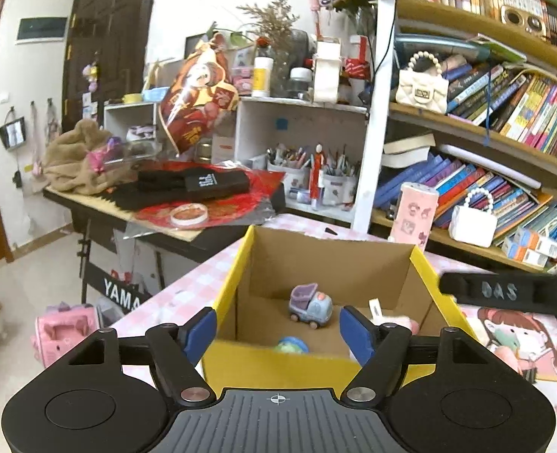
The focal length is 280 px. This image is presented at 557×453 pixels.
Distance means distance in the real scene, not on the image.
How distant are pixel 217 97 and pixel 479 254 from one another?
2.730ft

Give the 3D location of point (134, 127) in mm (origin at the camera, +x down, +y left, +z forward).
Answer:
(-453, 646, 1107)

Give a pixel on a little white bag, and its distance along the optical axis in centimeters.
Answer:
(472, 221), 57.9 centimeters

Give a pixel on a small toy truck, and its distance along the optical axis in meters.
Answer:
(311,305), 0.362 meters

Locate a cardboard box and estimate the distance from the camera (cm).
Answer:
[327, 264], 38.8 cm

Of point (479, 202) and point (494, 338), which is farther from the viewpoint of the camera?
point (479, 202)

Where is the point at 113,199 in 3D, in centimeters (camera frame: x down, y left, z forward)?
(-8.4, 47.4, 71.0)

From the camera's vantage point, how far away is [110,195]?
75.3cm

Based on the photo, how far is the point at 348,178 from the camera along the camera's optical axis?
2.776 ft

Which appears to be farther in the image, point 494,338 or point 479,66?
point 479,66

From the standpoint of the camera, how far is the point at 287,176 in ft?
2.908

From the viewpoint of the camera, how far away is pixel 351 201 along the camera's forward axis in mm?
859

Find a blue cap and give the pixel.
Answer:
[291,345]

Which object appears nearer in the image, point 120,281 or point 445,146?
point 445,146

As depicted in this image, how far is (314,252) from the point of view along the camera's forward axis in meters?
0.384

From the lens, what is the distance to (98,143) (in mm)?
911

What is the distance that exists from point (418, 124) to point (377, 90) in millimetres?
175

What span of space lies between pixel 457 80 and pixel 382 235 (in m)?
0.466

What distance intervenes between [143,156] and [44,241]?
1.950 metres

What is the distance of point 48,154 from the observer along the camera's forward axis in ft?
2.578

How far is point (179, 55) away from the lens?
3.576 feet
